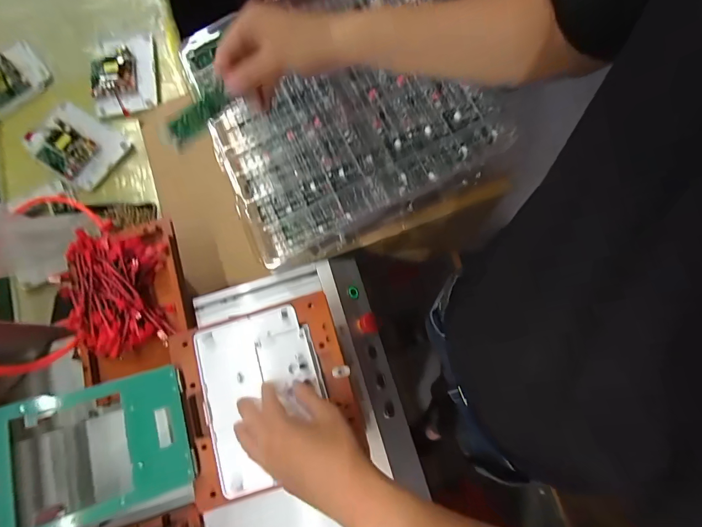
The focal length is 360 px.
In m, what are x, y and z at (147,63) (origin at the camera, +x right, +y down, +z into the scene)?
(-0.436, -0.427, 0.762)

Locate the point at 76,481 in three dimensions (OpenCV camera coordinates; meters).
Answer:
(-0.331, 0.263, 0.430)

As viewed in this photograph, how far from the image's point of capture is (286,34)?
35.5cm

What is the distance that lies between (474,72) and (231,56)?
26.2 cm

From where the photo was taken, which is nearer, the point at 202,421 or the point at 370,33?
the point at 370,33

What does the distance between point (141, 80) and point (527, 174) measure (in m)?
0.784

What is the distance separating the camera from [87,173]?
704 mm

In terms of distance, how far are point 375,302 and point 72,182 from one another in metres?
0.773

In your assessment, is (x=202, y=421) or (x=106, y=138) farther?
(x=106, y=138)

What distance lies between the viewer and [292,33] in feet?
1.166

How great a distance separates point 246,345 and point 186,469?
14.3cm

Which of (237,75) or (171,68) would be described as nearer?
(237,75)

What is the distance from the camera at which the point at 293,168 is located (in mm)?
527

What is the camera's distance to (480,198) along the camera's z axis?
0.582 metres

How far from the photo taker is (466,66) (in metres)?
0.393

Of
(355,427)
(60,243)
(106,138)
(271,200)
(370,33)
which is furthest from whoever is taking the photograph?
(106,138)

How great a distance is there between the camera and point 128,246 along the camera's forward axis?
0.490 metres

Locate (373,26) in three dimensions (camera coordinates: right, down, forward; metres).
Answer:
(0.022, -0.236, 0.355)

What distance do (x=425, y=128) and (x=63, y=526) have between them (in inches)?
24.03

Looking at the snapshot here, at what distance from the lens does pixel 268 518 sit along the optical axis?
1.499 ft

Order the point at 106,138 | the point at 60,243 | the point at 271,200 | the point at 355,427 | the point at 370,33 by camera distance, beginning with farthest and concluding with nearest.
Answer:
the point at 106,138 → the point at 60,243 → the point at 271,200 → the point at 355,427 → the point at 370,33

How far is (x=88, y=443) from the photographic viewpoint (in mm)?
453

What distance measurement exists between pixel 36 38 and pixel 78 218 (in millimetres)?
565
